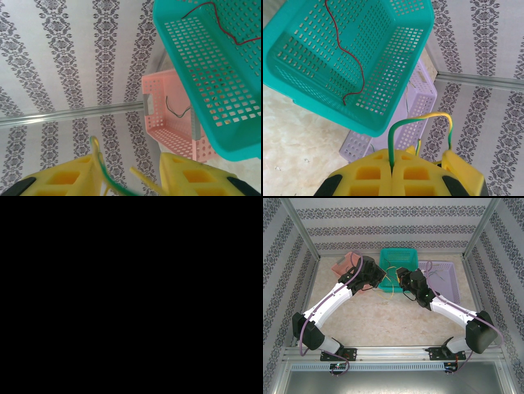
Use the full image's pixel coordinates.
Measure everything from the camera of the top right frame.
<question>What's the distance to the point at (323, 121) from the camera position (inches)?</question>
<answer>13.5 in</answer>
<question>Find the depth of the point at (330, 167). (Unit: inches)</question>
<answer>15.1 in</answer>
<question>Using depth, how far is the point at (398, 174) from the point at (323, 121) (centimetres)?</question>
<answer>31.6 cm</answer>
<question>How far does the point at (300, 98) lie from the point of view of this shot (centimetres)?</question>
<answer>19.4 cm</answer>
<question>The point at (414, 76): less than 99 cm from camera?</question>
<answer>yes</answer>
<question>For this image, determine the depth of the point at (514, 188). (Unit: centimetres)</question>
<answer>53.9 cm</answer>
